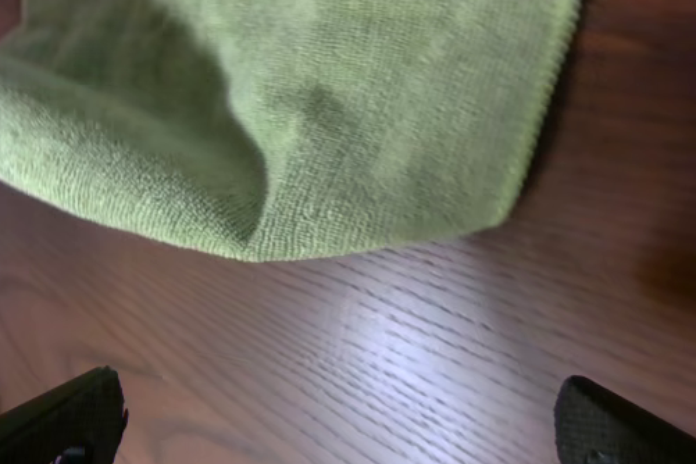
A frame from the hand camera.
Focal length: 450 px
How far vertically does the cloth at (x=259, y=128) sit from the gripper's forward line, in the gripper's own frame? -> 0.041m up
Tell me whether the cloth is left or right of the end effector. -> left
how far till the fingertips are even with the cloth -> approximately 0.095m
